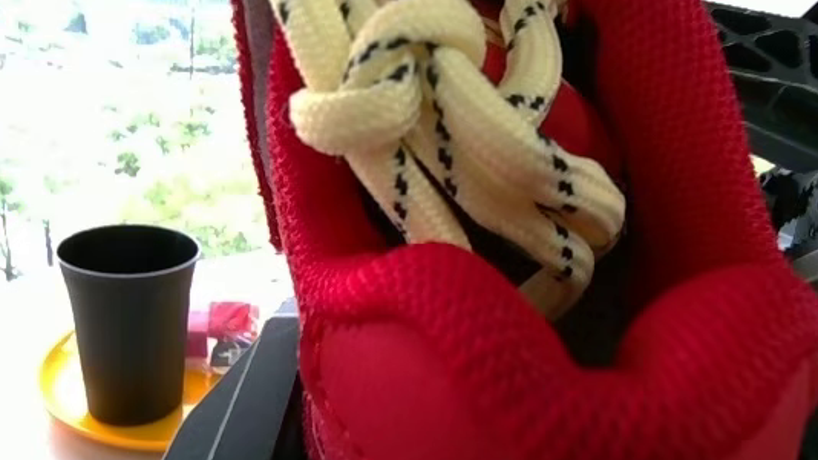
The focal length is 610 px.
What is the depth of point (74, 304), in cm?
36.4
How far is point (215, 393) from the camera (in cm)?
7.0
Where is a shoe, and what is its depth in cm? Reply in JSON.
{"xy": [687, 336], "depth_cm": 5.4}
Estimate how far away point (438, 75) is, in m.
0.057
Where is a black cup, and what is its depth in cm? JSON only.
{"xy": [149, 330], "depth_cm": 38.1}
